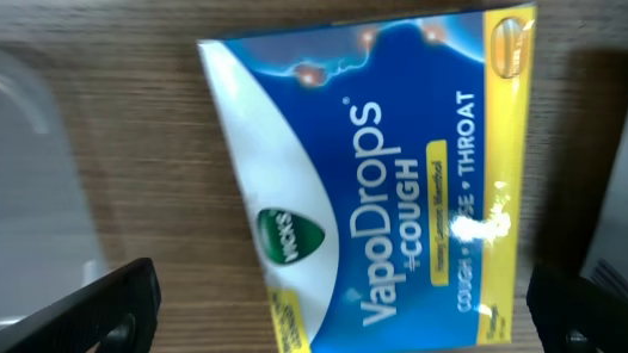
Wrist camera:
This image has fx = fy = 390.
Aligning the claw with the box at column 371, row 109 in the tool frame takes 0.5 cm to the right and 3.6 cm up.
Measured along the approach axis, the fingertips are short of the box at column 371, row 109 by 2.1 cm.
